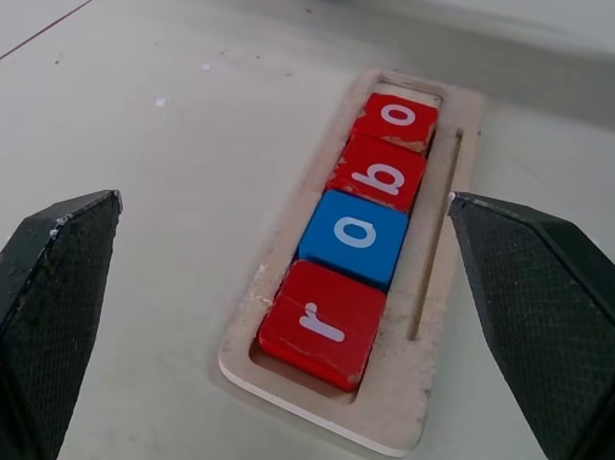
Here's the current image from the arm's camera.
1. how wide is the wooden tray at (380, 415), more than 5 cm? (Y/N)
Y.
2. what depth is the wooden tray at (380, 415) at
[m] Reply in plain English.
In this image, the depth of the wooden tray at (380, 415) is roughly 0.131 m.
